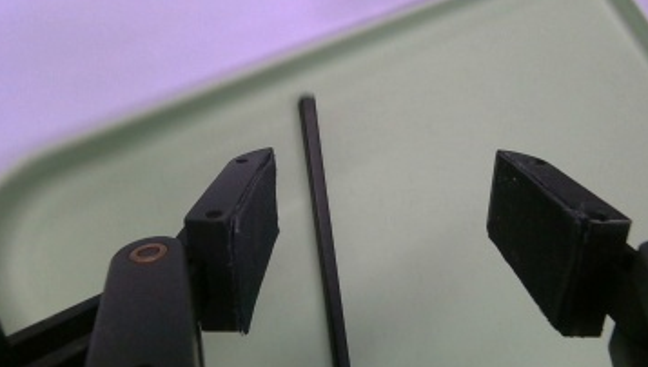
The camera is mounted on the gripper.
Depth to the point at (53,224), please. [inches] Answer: I'd say 5.0 inches.
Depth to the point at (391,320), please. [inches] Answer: I'd say 6.1 inches.
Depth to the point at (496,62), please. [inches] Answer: I'd say 8.3 inches.
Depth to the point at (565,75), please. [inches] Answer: I'd say 9.0 inches.
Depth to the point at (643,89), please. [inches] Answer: I'd say 9.9 inches.
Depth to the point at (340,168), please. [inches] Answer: I'd say 6.5 inches.
